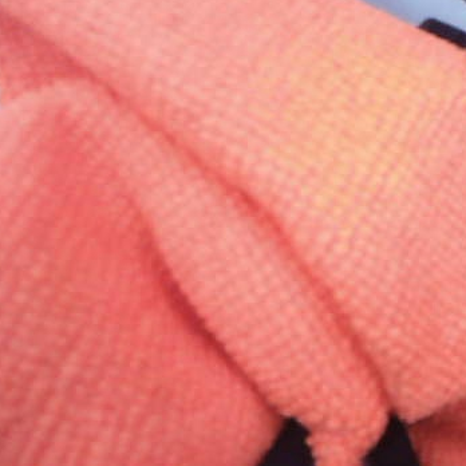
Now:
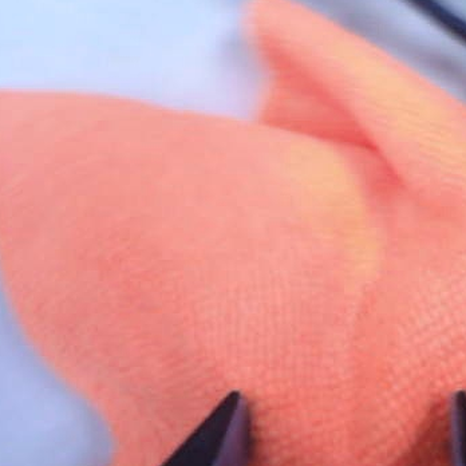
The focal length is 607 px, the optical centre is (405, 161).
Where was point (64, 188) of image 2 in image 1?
out of view
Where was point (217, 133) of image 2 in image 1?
out of view
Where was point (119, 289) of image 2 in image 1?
out of view
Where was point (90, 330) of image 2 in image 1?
out of view
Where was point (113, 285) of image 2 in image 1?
out of view
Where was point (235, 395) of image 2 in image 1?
on the gripper
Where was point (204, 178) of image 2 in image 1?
out of view
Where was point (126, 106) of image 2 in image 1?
out of view
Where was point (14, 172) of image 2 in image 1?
out of view
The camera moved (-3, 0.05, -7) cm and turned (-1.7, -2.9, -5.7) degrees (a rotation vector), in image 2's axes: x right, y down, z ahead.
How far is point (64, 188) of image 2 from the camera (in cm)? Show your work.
In image 1: out of view, so can't triangulate
Depth ~ 14.0 cm
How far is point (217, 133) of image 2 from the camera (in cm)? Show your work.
In image 1: out of view, so can't triangulate
Depth ~ 14.6 cm
